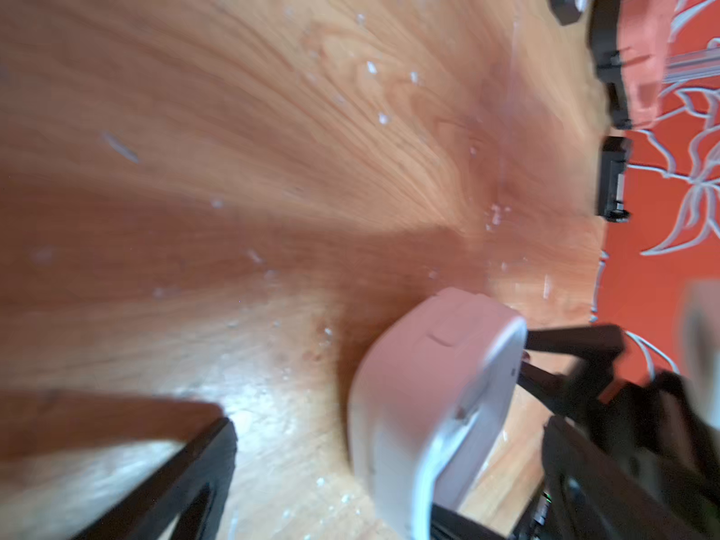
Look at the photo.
1. Which object lies further away from the lens, pixel (382, 180) or pixel (186, 125)?
A) pixel (186, 125)
B) pixel (382, 180)
B
2. What's the range from the camera to pixel (314, 95)?
A) 101 mm
B) 372 mm
C) 194 mm
D) 53 mm
A
3. distance from camera to pixel (210, 429)?
A) 164 mm
B) 93 mm
B
